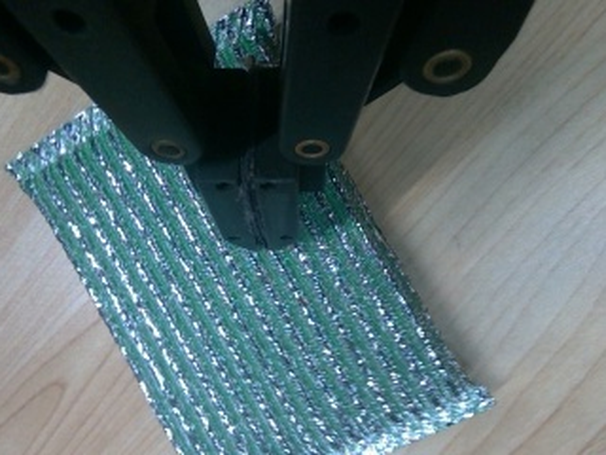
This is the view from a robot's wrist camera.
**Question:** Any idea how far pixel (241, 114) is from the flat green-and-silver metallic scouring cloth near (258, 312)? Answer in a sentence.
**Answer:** I'd say 2.2 in.

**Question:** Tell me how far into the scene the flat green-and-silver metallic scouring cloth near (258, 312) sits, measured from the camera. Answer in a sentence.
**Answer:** I'd estimate 4.5 in.

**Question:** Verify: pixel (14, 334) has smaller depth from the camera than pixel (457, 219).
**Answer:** no

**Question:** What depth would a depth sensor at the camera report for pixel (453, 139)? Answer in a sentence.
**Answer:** That's 4.5 in.

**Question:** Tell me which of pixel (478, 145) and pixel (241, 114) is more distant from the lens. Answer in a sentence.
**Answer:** The farther one is pixel (478, 145).

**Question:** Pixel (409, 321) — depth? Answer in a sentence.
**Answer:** It's roughly 4.6 in from the lens.

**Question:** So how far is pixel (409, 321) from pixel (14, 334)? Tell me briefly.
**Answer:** approx 5.6 in

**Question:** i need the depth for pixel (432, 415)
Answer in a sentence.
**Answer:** I'd estimate 4.7 in.

